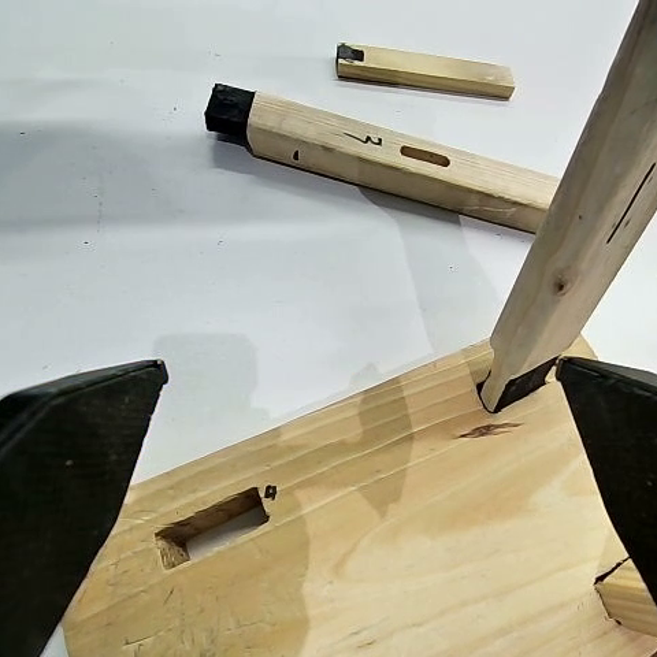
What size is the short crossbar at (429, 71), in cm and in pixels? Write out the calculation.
Physical size ≈ 13.5 cm
Edge pixels: (335, 59), (513, 83)
Size in pixels = √((513 − 335)² + (83 − 59)²) = 180 px
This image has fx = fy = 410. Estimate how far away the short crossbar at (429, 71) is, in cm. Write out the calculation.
Distance from the camera = focal length × physical size / size in pixels = 410 × 13.5 / 180 = 30.8 cm
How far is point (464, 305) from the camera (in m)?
0.235
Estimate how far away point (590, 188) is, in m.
0.117
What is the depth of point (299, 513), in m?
0.154
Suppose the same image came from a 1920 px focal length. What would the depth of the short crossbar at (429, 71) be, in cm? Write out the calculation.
Distance from the camera = focal length × physical size / size in pixels = 1920 × 13.5 / 180 = 144.0 cm
